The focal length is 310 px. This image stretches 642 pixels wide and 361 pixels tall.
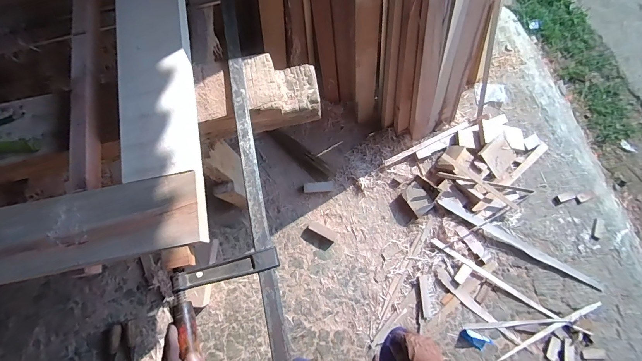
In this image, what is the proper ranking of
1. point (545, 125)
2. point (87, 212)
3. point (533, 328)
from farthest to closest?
point (545, 125)
point (533, 328)
point (87, 212)

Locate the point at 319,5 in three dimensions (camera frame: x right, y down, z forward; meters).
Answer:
(-0.006, -0.577, 1.017)

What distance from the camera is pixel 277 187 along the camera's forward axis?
1269mm

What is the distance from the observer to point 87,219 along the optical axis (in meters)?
0.488

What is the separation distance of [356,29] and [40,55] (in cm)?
110.0

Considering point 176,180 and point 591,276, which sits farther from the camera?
point 591,276

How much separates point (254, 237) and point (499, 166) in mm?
1091

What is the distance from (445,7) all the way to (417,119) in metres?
0.434

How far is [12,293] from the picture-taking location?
1169 millimetres

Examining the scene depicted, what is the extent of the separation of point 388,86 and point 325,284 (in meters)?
0.764

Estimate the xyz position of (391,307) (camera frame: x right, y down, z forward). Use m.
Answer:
(0.259, 0.466, 1.131)

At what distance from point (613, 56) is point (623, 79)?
0.141 m

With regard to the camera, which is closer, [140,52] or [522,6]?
[140,52]

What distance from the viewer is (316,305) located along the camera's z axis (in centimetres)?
114.6

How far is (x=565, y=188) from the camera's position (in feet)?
4.124

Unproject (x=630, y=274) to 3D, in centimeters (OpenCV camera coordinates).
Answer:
(115.1, 34.7, 114.6)

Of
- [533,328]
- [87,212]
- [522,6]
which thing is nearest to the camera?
[87,212]

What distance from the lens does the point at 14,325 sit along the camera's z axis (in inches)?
45.17

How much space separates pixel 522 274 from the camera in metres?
1.156

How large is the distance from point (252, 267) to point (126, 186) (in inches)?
9.47

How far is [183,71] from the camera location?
21.91 inches

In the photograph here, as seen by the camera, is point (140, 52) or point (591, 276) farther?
point (591, 276)

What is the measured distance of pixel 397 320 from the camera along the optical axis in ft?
3.657
